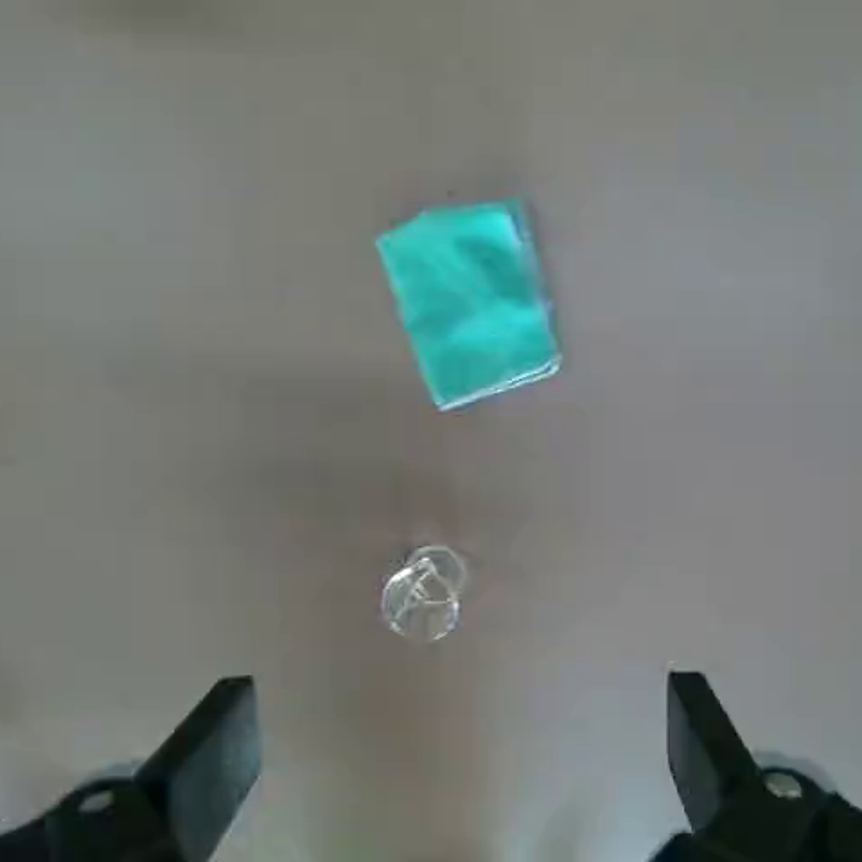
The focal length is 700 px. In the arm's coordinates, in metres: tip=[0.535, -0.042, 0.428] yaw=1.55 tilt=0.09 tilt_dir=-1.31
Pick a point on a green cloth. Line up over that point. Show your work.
Green cloth: pixel (462, 268)
Where the gripper would land: (542, 428)
Offset right in the image ~ -0.061 m
Offset up in the image ~ 0.128 m
Image right, in the arm's axes = (cos(yaw), sin(yaw)) = (cos(1.55), sin(1.55)) = (0.021, 1.000)
Image up, in the arm's axes = (-sin(yaw), cos(yaw)) = (-1.000, 0.021)
Move = offset right * image right + offset up * image up = -0.061 * (0.021, 1.000) + 0.128 * (-1.000, 0.021) = (-0.129, -0.058) m
Target = tip + move = (0.535, -0.042) + (-0.129, -0.058) = (0.406, -0.100) m
Length of the move = sqrt((-0.129)**2 + (-0.058)**2) = 0.141 m
Already lined up (within 0.02 m)? 0.141 >= 0.02, so no
